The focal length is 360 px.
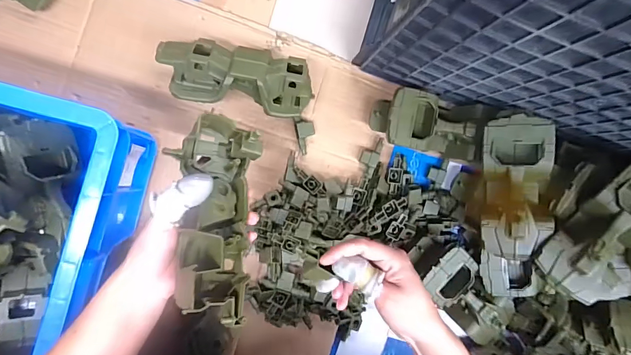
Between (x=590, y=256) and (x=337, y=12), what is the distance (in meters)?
0.444

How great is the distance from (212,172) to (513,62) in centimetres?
31.9

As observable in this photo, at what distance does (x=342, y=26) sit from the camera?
528mm

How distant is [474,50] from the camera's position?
359mm

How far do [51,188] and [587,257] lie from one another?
0.587 meters

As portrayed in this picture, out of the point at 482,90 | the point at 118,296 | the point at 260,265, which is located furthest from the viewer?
the point at 260,265

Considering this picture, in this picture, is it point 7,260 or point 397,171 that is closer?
point 7,260

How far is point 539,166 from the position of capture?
16.85 inches

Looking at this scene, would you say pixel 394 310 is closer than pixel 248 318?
Yes

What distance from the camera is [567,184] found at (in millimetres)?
442

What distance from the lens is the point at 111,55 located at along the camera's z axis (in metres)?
0.476

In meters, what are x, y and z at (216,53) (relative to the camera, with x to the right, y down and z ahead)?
(-0.121, -0.151, 0.435)

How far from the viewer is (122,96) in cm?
48.0

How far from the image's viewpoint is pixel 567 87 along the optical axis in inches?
14.67

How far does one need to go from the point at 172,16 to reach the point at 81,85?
0.497 feet

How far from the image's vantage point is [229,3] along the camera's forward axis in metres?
0.500

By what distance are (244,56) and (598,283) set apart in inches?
18.92

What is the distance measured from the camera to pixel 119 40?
0.476m

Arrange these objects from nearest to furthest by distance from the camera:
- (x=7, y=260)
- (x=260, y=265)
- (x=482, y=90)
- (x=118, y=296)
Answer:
(x=118, y=296) < (x=7, y=260) < (x=482, y=90) < (x=260, y=265)

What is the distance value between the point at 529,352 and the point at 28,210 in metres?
0.644

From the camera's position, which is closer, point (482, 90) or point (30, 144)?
point (30, 144)

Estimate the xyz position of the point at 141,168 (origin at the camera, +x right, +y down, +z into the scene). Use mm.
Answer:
(-223, -12, 456)

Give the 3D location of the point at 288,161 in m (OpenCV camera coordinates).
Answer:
(-0.038, -0.022, 0.504)
